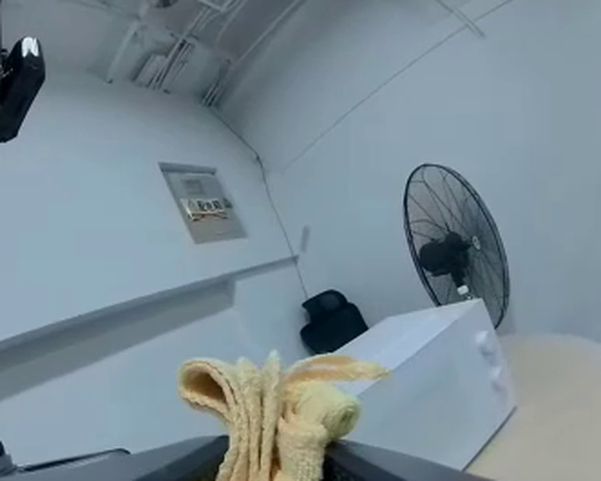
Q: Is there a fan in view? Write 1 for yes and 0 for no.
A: 1
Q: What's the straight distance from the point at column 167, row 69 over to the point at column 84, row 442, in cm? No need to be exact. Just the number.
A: 225
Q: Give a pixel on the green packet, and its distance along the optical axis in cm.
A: Not found
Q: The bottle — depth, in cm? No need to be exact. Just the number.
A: Not in this picture
